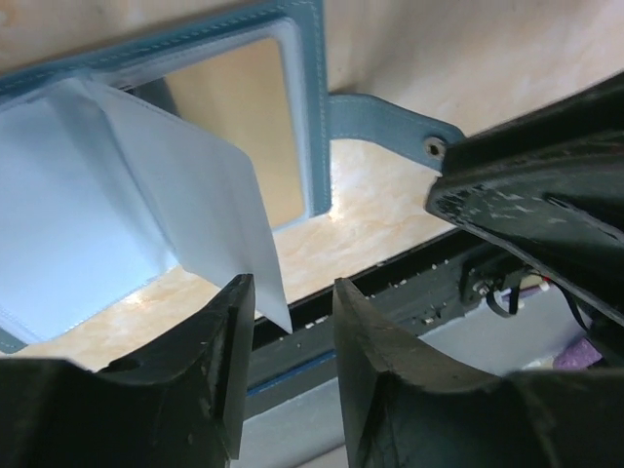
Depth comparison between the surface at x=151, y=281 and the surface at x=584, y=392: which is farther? The surface at x=151, y=281, it's more distant.
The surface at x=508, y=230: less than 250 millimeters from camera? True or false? True
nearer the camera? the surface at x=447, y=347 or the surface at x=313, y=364 The surface at x=313, y=364 is in front.
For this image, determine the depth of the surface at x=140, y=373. 63 millimeters or so.
